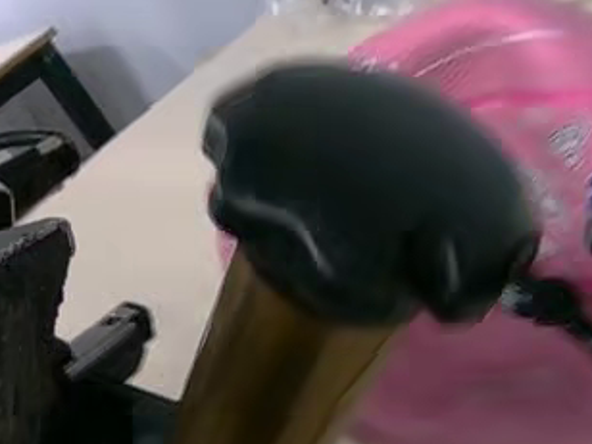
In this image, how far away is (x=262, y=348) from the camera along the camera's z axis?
4.94 inches

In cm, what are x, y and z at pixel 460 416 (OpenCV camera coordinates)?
(5.0, 5.8, 23.1)

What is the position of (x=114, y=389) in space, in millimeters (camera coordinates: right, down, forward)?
(-52, 48, 216)

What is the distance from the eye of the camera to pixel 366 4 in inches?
28.10

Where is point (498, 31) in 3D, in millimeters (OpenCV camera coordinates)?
(63, -59, 233)

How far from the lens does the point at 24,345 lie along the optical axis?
0.260ft

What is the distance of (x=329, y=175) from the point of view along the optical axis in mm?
98

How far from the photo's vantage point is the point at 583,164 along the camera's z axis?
0.725 feet

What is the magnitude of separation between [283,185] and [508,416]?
155mm

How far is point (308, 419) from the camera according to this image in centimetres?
13.6

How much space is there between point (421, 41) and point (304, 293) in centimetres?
16.2

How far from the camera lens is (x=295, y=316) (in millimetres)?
115

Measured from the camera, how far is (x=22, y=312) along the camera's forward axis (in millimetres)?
79

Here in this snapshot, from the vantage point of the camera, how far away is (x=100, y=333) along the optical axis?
0.230m

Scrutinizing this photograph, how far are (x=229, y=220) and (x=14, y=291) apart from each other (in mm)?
33

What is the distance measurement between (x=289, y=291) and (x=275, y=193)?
0.051 ft
